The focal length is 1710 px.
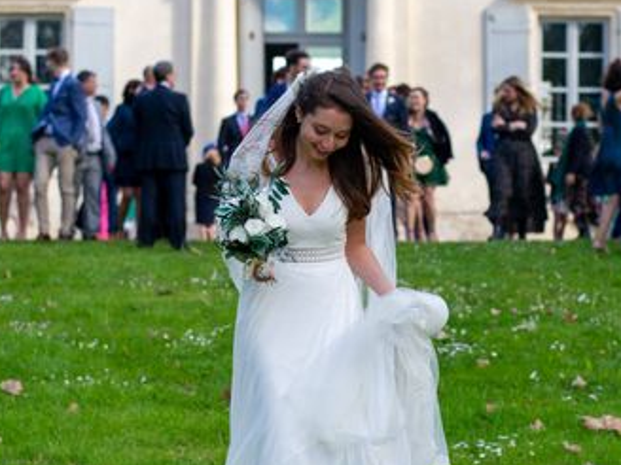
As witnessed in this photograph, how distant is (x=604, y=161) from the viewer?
52.8 ft

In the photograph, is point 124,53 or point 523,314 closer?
point 523,314

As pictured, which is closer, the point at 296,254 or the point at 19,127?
the point at 296,254

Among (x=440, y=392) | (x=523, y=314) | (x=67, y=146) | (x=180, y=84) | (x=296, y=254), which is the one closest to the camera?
(x=296, y=254)

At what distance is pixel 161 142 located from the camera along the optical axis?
17166mm

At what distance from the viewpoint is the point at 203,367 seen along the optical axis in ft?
34.9

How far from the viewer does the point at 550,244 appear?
56.2 ft

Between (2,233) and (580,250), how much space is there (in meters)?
6.38

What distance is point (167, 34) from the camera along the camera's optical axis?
25539 millimetres

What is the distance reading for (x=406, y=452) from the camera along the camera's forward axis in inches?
241

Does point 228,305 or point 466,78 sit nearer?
point 228,305

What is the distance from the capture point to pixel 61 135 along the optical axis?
18.6m

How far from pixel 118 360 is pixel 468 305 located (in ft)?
10.0

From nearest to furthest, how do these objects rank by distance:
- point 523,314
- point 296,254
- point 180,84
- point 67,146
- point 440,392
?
point 296,254 → point 440,392 → point 523,314 → point 67,146 → point 180,84

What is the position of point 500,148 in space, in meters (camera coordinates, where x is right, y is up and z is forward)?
(2.05, 0.91, 18.37)

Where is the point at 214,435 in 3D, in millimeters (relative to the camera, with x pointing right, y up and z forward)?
(-499, -1064, 8964)

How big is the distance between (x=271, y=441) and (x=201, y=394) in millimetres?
3998

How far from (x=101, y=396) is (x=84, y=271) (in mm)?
4882

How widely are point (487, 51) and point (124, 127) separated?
7925 millimetres

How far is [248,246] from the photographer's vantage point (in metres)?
6.15

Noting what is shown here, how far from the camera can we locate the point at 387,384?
611 centimetres

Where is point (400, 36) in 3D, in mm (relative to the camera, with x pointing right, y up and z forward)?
(1339, 2917, 25445)

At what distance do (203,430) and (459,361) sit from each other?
2.24 m
